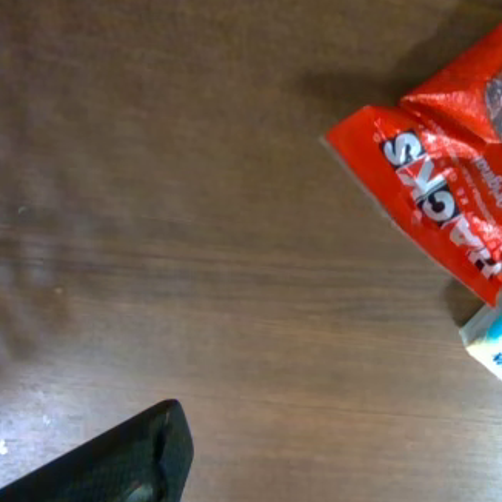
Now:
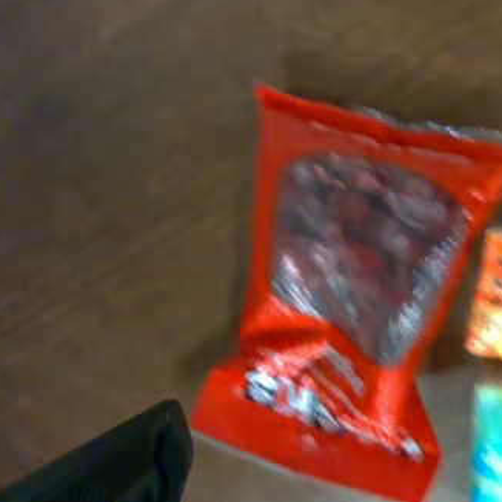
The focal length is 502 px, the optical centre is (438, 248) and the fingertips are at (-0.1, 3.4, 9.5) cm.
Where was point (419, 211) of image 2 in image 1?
out of view
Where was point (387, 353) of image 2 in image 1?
out of view
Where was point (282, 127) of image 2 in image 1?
out of view
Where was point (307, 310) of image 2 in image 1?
[491, 120]
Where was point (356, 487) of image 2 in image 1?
[448, 268]
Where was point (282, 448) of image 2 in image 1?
[394, 204]
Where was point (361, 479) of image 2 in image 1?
[451, 265]
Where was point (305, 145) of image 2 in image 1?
out of view
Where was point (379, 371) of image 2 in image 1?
out of view
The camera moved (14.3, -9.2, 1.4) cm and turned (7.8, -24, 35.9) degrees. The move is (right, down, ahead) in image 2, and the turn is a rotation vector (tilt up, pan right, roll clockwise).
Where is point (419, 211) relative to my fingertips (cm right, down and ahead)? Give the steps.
In image 1: out of view, so can't triangulate
Estimated depth ≈ 18.8 cm
Right of the camera = (x − centre x) × depth / focal length = (419 − 438) × 18.8 / 502 = -0.7 cm
Down from the camera = (y − centre y) × depth / focal length = (211 − 248) × 18.8 / 502 = -1.4 cm
Offset = (right, down, depth) − fingertips = (-0.7, -1.4, 18.8) − (-0.1, 3.4, 9.5) = (-0.6, -4.8, 9.3) cm
Would the fingertips close on that exact spot? no
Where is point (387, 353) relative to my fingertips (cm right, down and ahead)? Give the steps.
In image 1: out of view, so can't triangulate
Estimated depth ≈ 18.9 cm
Right of the camera = (x − centre x) × depth / focal length = (387 − 438) × 18.9 / 502 = -1.9 cm
Down from the camera = (y − centre y) × depth / focal length = (353 − 248) × 18.9 / 502 = 4.0 cm
Offset = (right, down, depth) − fingertips = (-1.9, 4.0, 18.9) − (-0.1, 3.4, 9.5) = (-1.8, 0.6, 9.4) cm
Would the fingertips close on that exact spot? no
